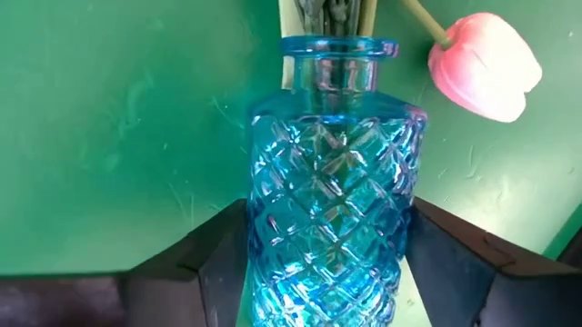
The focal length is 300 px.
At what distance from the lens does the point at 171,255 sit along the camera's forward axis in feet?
0.206

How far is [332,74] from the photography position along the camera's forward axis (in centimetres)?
8.2

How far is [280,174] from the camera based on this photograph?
0.270ft

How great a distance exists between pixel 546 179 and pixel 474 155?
0.052 m

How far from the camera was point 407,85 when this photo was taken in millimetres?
111

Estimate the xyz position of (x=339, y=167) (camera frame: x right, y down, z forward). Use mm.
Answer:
(14, 2, 78)

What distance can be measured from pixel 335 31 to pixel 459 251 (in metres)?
0.068

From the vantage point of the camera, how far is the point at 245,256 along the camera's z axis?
0.289 feet

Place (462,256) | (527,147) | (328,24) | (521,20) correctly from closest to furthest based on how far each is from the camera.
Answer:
(462,256) < (328,24) < (521,20) < (527,147)

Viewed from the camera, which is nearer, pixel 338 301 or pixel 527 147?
pixel 338 301

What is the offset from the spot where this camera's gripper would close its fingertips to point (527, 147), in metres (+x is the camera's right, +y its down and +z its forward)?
(0.099, -0.025, 0.024)

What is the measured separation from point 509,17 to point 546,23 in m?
0.019

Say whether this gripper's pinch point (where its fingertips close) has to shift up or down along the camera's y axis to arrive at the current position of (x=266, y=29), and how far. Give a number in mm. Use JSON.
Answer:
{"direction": "up", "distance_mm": 64}

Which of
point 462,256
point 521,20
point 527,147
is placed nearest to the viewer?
point 462,256

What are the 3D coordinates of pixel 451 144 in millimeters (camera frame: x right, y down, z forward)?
(68, -7, 121)

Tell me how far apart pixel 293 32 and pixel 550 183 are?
151 mm

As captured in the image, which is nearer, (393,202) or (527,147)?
(393,202)

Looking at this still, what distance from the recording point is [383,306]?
0.297ft

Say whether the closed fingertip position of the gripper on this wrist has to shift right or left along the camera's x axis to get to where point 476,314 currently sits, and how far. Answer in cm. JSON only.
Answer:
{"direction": "right", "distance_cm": 3.0}

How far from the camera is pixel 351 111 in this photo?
77 millimetres

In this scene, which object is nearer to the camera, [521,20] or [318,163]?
[318,163]

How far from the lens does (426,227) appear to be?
81mm

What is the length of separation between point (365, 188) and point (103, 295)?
0.063m

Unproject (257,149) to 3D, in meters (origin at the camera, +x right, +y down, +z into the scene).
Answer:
(-0.009, -0.003, 0.085)

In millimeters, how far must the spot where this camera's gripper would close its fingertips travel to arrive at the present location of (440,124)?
60

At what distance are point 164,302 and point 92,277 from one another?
1.3 cm

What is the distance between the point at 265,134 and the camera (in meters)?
0.082
